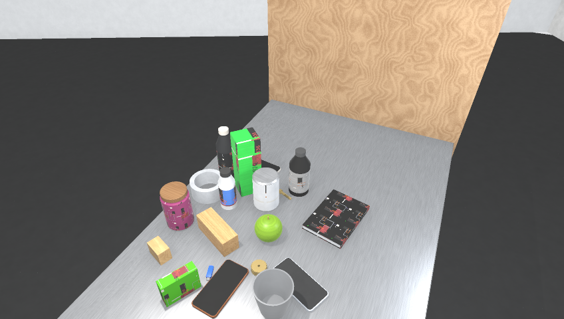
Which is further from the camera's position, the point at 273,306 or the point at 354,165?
the point at 354,165

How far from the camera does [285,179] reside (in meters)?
1.17

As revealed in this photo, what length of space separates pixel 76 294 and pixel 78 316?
0.97m

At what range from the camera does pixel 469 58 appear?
3.759 feet

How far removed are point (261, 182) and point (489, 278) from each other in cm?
134.2

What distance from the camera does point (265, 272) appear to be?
2.658 ft

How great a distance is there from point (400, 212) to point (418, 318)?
31.7cm

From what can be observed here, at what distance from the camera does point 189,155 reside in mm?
2413

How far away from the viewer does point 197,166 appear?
7.623 ft

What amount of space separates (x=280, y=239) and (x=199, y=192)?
10.71 inches

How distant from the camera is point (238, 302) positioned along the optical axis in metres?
0.84

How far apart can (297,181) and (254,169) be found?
0.425 ft

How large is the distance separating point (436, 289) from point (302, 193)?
0.98 m

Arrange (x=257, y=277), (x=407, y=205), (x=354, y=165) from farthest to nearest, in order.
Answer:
1. (x=354, y=165)
2. (x=407, y=205)
3. (x=257, y=277)

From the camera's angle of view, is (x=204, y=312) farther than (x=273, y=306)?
Yes

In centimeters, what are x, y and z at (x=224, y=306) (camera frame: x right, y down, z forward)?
(-13.0, 33.1, 82.8)

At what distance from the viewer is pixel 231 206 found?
105.4 centimetres

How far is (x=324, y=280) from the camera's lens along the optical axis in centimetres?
88.3

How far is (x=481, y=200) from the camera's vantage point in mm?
2108

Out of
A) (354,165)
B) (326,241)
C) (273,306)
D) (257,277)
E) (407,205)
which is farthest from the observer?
(354,165)

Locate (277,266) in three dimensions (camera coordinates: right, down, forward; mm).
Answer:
(-12, 264, 903)

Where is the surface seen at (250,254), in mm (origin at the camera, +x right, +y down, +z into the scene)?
(-81, 244, 940)

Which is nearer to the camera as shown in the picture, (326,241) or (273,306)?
(273,306)
